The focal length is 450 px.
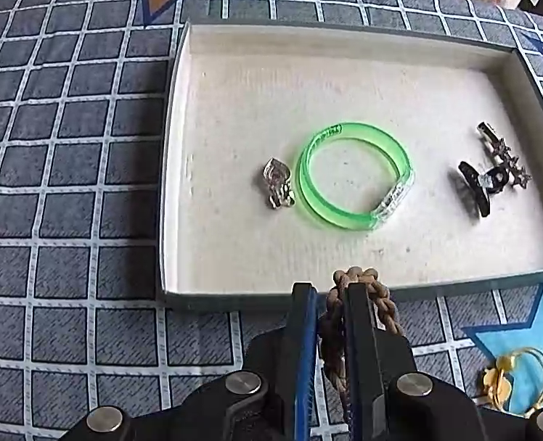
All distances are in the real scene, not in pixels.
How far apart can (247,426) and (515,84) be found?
1.250 feet

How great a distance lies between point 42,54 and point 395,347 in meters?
0.371

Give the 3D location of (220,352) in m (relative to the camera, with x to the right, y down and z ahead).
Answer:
(-0.030, 0.074, 0.246)

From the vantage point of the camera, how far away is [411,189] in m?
0.298

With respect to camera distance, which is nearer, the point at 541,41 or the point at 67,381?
the point at 67,381

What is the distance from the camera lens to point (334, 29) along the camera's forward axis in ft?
1.067

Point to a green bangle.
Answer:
[352, 179]

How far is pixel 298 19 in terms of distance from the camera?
368 mm

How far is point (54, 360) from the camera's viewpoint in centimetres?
23.4

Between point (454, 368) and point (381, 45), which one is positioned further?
point (381, 45)

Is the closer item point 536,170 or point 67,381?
point 67,381

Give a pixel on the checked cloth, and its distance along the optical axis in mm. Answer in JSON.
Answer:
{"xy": [51, 339], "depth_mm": 239}

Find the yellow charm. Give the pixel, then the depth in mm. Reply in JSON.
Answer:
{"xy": [519, 378], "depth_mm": 246}

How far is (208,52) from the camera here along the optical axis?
1.103ft

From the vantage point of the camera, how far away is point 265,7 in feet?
1.212

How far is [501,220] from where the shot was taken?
0.960 ft

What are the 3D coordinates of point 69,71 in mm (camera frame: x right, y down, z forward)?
(-169, -116, 326)

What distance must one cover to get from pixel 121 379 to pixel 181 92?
0.637ft

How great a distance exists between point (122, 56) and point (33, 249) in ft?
0.566

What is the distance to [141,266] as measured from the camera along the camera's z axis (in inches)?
10.38

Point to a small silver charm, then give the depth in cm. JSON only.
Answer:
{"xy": [277, 183], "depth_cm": 28.5}
